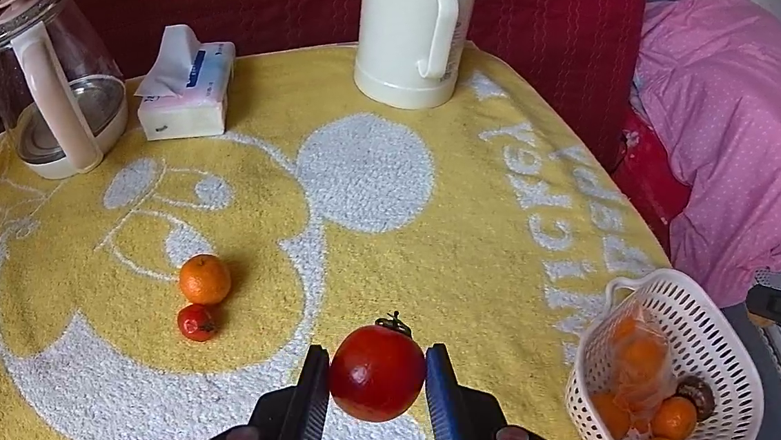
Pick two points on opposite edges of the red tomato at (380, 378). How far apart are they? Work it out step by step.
True size ~ 2.9 cm
Edges: (352, 331), (401, 414)
Size in the image = sqrt((401 - 352)**2 + (414 - 331)**2) = 96 px
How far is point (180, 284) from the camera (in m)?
0.295
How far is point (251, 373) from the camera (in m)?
0.286
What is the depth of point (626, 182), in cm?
120.3
